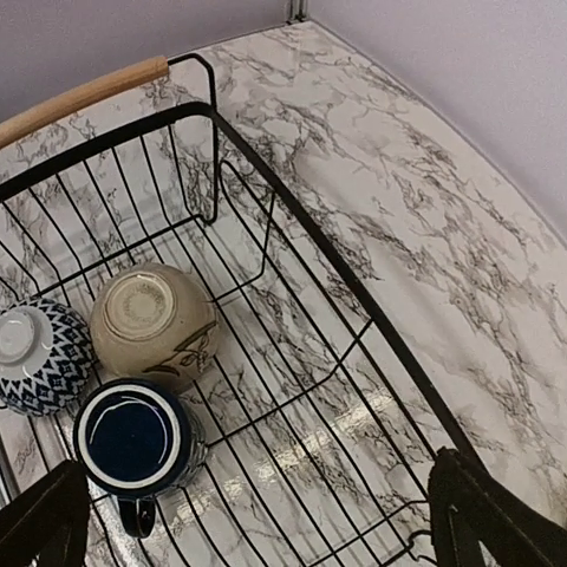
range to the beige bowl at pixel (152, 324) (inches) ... 11.9
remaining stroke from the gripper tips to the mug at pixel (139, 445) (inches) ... 4.3
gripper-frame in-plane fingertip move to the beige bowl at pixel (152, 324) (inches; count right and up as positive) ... [-3.0, -2.9]
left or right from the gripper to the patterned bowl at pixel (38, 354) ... left
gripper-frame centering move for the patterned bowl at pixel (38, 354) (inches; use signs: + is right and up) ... [-6.9, -3.9]
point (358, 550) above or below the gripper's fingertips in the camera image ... below
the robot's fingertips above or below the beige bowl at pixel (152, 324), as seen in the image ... below
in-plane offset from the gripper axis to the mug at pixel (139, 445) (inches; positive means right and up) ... [-2.9, -4.4]
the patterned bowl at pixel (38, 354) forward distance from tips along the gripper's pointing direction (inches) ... 7.2
